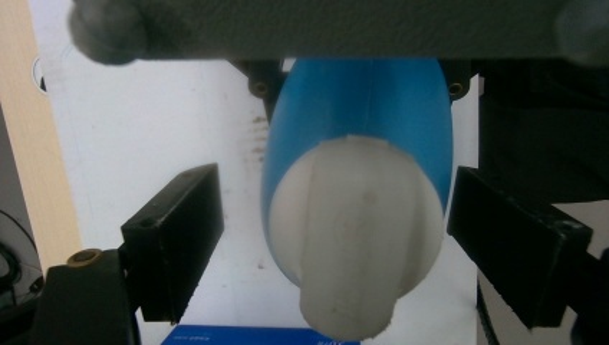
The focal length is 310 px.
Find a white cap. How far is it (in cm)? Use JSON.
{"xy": [356, 223], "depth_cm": 4.6}
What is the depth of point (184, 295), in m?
0.097
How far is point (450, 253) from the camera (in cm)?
35.9
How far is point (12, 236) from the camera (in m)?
1.208
